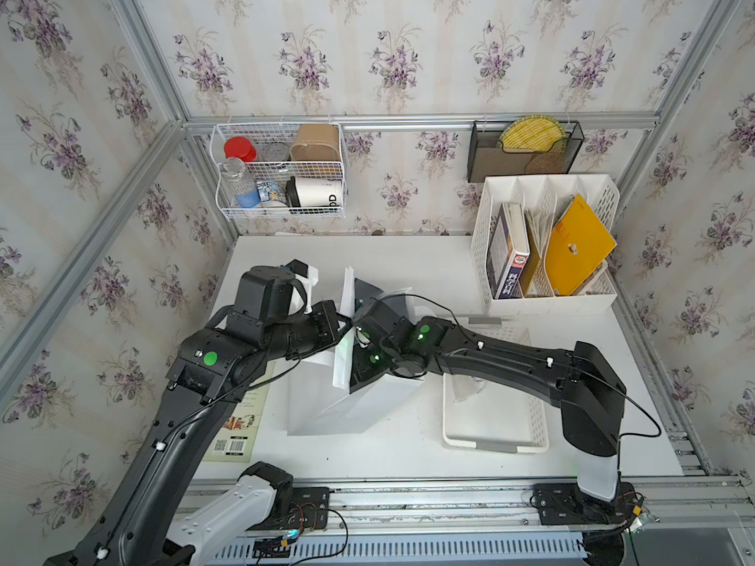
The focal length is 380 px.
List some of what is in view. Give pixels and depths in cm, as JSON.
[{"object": "white plastic file organizer", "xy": [542, 244], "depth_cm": 88.7}, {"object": "aluminium rail frame", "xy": [622, 509], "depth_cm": 73.6}, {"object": "white perforated plastic tray", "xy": [485, 417], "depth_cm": 85.7}, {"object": "yellow folder", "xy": [580, 242], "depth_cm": 97.4}, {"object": "beige papers in organizer", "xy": [539, 220], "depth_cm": 94.3}, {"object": "clear plastic bottle", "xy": [240, 189], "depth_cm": 92.8}]
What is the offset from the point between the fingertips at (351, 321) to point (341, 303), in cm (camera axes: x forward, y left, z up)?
0.3, 1.9, 3.1
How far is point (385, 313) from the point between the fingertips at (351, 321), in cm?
7.7
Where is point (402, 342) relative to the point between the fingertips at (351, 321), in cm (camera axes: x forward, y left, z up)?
-4.2, -8.8, -2.8
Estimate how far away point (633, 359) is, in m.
0.960
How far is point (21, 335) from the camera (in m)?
0.553
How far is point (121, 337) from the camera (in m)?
0.784
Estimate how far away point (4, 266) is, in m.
0.555
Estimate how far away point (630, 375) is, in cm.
95.8
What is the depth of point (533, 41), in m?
0.853
